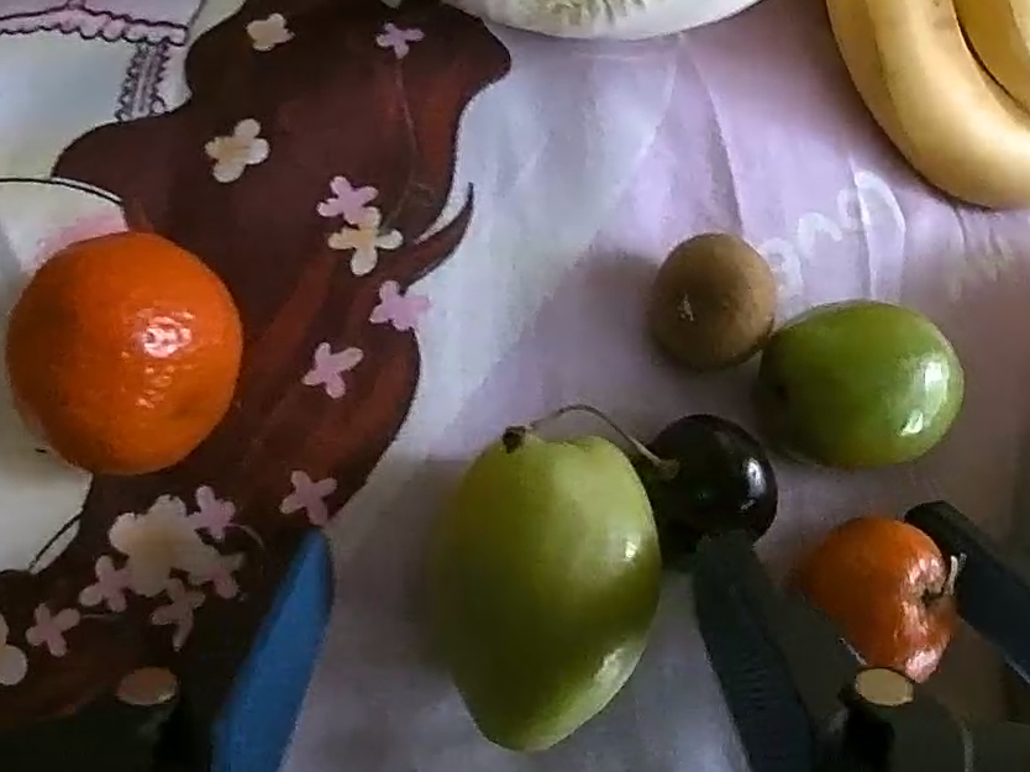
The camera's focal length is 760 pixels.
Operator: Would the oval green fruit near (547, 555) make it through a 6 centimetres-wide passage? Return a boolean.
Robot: true
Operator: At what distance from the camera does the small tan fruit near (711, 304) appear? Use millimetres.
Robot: roughly 143 millimetres
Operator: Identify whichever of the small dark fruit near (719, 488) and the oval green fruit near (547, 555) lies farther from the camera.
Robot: the small dark fruit
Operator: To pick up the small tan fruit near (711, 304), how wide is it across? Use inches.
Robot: roughly 1.0 inches
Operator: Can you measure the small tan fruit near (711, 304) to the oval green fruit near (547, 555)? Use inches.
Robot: roughly 2.4 inches
